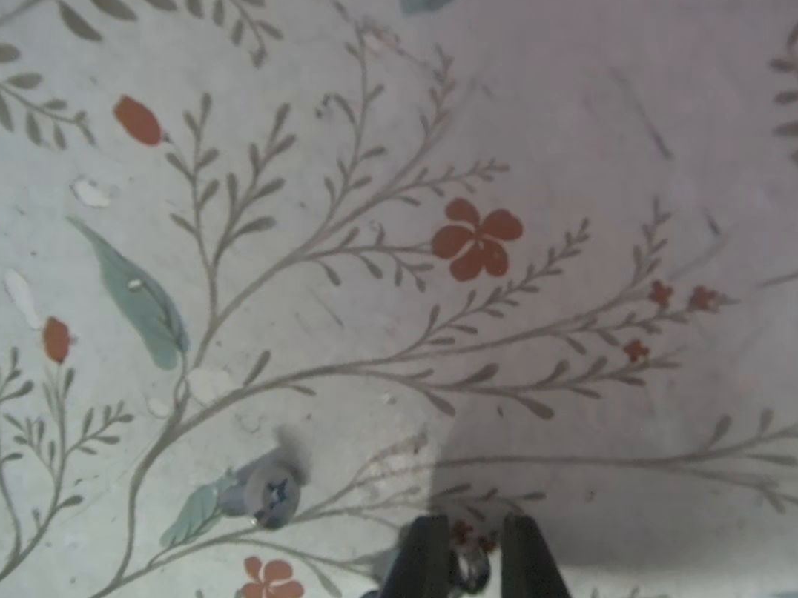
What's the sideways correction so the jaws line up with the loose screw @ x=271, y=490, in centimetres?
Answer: Left: 4 cm.
